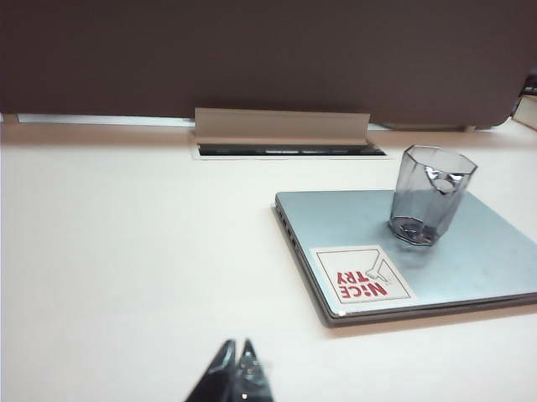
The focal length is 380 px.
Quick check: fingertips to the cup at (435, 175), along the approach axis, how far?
31.3 cm or so.
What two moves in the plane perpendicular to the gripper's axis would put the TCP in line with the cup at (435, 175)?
Move 17.9 cm to the right and 9.6 cm down.
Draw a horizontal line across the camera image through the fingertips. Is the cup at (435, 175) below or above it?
The cup at (435, 175) appears above the fingertips in the camera image.
